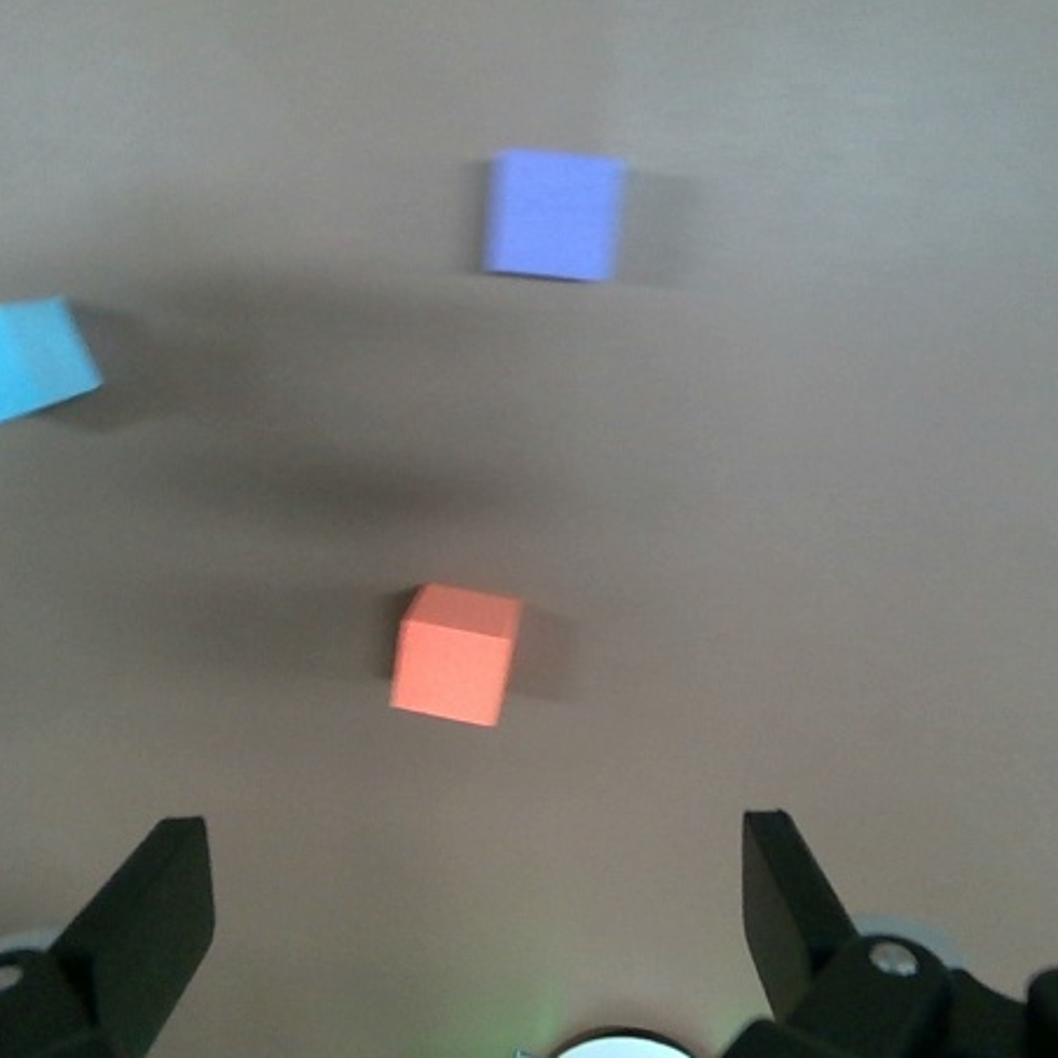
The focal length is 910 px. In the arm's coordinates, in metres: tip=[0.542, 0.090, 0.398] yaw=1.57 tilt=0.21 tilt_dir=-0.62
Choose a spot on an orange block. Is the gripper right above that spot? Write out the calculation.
Orange block: pixel (455, 647)
Where the gripper would land: (592, 412)
Error right in the image: about -0.077 m
Error up in the image: about -0.130 m
Image right, in the arm's axes = (cos(yaw), sin(yaw)) = (cos(1.57), sin(1.57)) = (0.001, 1.000)
Image up, in the arm's axes = (-sin(yaw), cos(yaw)) = (-1.000, 0.001)
Move = error right * image right + error up * image up = -0.077 * (0.001, 1.000) + (-0.130) * (-1.000, 0.001) = (0.130, -0.077) m
New position = tip + move = (0.542, 0.090) + (0.130, -0.077) = (0.672, 0.013) m
Distance to move = sqrt(0.130^2 + (-0.077)^2) = 0.151 m
Lined up (within 0.02 m)? 0.151 >= 0.02, so no
